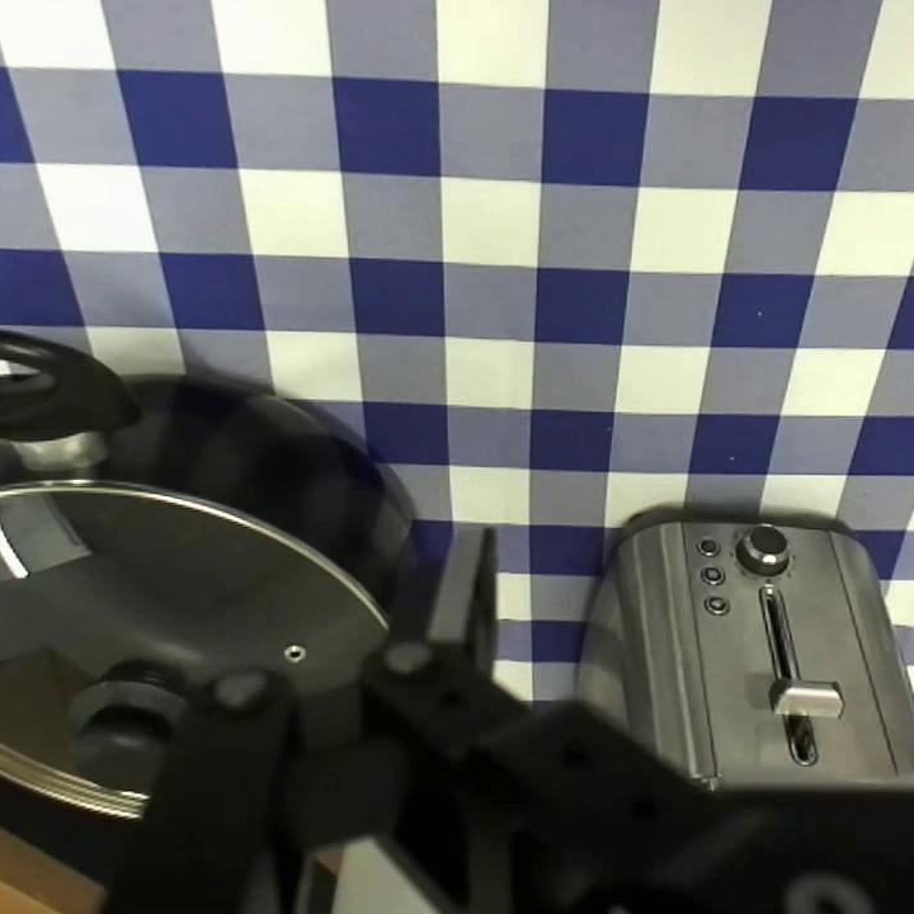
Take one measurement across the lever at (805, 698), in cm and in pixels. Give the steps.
True span ≈ 3.1 cm
Edge pixels: (769, 696), (841, 701)
Span in pixels = √((841 − 769)² + (701 − 696)²) = 72 px
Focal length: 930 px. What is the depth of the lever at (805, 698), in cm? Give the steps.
Depth = focal length × true span ÷ span in pixels = 930 × 3.1 ÷ 72 = 40.0 cm
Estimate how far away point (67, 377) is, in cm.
35.0
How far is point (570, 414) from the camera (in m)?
0.491
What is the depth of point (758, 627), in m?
0.459
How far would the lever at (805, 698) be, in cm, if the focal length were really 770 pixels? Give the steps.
Depth = focal length × true span ÷ span in pixels = 770 × 3.1 ÷ 72 = 33.2 cm
